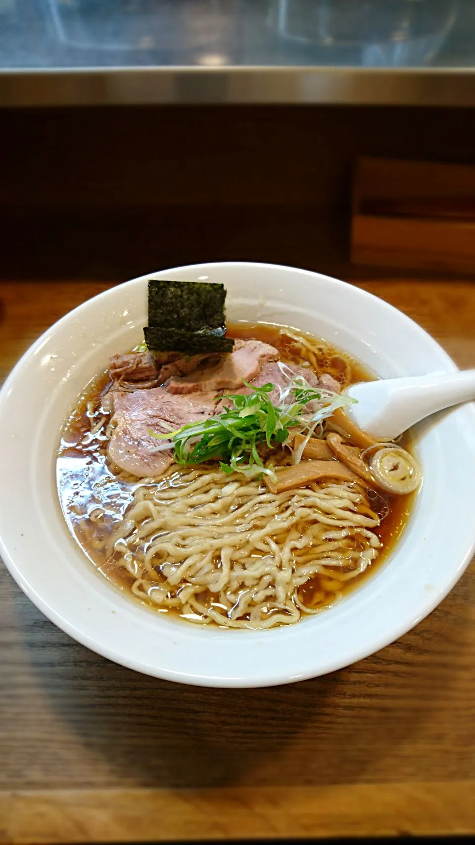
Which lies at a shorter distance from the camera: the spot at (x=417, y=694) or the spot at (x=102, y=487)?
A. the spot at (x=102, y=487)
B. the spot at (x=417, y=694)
B
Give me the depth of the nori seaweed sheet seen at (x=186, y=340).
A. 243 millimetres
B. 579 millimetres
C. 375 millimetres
C
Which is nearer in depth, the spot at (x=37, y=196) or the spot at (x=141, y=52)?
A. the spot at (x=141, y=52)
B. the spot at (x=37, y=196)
A
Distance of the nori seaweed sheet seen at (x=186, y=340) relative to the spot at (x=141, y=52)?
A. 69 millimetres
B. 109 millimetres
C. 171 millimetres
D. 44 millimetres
C
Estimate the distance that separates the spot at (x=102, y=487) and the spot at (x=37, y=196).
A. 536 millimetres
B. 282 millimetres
B
